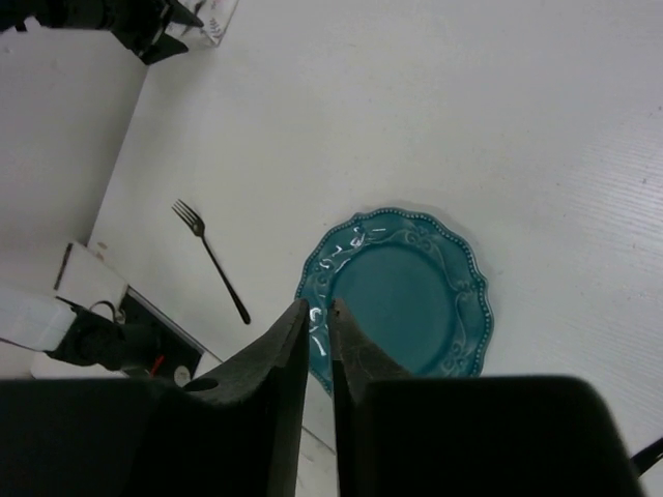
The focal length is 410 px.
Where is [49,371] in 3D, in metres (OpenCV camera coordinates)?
(-0.519, 0.219, 0.739)

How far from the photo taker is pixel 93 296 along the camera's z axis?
0.70m

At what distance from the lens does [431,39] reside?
422 mm

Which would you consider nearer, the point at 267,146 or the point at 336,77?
the point at 336,77

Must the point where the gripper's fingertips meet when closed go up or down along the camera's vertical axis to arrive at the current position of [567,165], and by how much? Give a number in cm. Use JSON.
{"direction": "up", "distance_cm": 9.2}

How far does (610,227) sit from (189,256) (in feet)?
1.65

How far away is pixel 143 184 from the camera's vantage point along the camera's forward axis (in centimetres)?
66.2

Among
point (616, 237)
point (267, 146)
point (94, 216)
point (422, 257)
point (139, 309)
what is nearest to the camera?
point (616, 237)

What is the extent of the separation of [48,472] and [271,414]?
1.71 inches

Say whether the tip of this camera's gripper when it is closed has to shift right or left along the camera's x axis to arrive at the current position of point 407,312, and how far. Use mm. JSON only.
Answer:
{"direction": "right", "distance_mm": 77}

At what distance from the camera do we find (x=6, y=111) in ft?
1.97

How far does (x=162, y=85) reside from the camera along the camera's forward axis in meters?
0.67

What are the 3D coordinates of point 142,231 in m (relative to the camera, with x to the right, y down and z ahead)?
(-0.305, -0.032, 0.651)

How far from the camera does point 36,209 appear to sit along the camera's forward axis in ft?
2.23

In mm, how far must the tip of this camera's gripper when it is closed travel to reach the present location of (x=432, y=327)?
257

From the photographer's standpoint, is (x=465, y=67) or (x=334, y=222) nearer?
(x=465, y=67)

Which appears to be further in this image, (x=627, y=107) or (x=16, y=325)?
(x=16, y=325)

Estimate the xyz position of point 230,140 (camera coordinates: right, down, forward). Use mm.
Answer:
(-142, -154, 564)

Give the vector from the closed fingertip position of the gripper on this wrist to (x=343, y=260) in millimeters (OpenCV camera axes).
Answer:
(16, -10, 285)

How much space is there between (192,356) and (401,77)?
0.44 m

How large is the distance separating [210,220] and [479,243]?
0.36 m

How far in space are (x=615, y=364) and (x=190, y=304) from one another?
494mm

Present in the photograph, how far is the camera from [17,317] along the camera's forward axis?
0.43 metres

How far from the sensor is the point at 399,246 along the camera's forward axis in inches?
15.97

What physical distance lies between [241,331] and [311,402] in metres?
0.13

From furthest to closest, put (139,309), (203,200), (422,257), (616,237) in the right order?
(139,309) > (203,200) > (422,257) > (616,237)

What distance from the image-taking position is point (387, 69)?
44.4 centimetres
